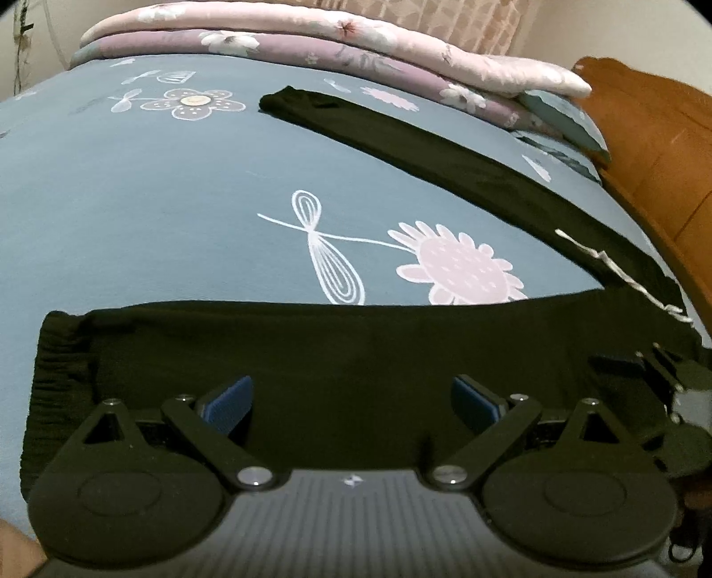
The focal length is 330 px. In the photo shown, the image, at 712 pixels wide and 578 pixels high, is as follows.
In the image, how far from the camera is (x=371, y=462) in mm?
157

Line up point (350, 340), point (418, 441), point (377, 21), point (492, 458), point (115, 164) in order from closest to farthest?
1. point (492, 458)
2. point (418, 441)
3. point (350, 340)
4. point (115, 164)
5. point (377, 21)

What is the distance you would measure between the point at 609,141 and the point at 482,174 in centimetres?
103.4

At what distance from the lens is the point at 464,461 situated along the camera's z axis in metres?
0.07

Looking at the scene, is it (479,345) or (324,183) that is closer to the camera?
(479,345)

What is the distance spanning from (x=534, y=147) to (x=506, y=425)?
1131mm

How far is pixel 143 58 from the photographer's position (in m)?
0.65

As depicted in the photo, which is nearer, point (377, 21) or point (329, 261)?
point (329, 261)

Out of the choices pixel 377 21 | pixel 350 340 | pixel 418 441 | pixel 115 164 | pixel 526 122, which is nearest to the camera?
pixel 418 441

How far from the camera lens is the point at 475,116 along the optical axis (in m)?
0.91

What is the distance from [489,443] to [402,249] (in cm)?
22.9

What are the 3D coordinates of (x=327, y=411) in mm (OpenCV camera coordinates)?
(-13, 59, 168)

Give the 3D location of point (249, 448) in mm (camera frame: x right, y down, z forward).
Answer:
(-50, 72, 143)

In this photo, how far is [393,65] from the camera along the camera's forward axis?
0.82m

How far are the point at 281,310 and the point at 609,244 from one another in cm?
62.2

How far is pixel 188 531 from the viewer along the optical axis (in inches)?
1.64

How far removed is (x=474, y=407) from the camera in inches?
4.46

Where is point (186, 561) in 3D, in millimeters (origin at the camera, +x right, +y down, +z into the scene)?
(-26, 41, 35)

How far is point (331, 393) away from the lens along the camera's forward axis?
0.17 metres

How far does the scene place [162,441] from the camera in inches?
3.29

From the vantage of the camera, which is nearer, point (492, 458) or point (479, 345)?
point (492, 458)

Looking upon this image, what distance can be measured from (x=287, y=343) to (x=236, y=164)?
0.22m

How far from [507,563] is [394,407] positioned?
0.15m
